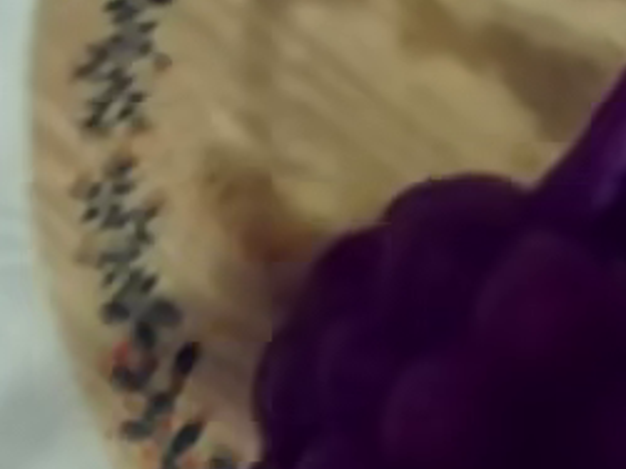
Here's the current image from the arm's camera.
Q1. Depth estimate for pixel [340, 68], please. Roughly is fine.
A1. Around 0.19 meters.

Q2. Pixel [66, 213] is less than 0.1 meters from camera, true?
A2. No.

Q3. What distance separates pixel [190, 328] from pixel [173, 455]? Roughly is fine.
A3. approx 0.03 meters

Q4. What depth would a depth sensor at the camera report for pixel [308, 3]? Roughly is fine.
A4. The depth is 0.19 meters.

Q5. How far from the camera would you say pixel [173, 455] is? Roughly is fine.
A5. Approximately 0.22 meters.

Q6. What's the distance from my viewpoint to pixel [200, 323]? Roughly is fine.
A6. Close to 0.21 meters.

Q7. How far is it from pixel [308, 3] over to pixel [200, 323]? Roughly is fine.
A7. About 0.07 meters apart.

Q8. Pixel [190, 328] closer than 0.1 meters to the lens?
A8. No.

